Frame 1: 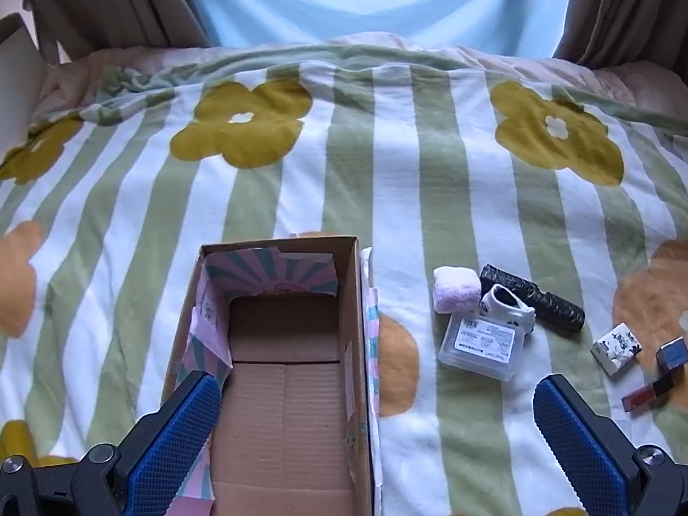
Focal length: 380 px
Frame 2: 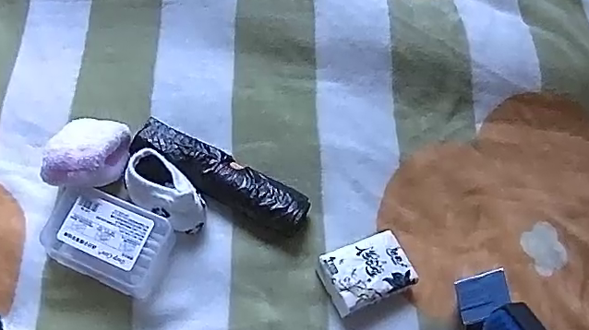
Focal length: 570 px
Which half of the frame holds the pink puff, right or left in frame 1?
right
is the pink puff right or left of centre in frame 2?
left
